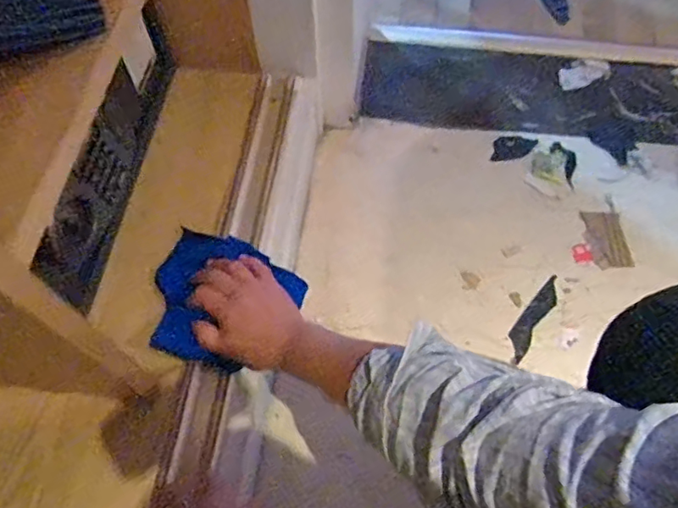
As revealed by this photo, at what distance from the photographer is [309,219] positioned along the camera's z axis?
811mm

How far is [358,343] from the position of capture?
1.619 ft

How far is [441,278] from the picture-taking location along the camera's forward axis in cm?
77.8

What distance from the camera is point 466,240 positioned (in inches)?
31.64

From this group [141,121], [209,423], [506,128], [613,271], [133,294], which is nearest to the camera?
[209,423]

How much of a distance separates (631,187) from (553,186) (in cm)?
11.8

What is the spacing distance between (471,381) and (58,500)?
41.7 centimetres

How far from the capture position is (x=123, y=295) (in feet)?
2.04

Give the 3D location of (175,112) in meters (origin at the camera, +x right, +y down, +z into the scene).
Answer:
(-0.224, -0.195, 0.753)

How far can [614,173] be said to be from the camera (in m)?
0.84

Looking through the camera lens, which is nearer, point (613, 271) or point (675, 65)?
point (613, 271)

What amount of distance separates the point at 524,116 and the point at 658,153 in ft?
0.71

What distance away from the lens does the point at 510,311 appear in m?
0.74

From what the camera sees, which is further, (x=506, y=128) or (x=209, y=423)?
(x=506, y=128)

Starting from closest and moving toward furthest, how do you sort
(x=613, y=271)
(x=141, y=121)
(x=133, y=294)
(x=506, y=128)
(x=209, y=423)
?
(x=209, y=423)
(x=133, y=294)
(x=141, y=121)
(x=613, y=271)
(x=506, y=128)

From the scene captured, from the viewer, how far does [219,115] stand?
0.78 metres

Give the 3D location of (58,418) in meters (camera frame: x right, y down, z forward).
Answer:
(-0.285, 0.167, 0.559)

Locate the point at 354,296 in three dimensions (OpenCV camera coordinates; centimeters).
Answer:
(2.2, 6.0, 76.3)

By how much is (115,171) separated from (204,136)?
20.1 centimetres

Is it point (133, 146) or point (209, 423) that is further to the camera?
point (133, 146)

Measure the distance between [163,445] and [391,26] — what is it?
791mm

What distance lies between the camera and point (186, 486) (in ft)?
1.73

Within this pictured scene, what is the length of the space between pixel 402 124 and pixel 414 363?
59.8cm
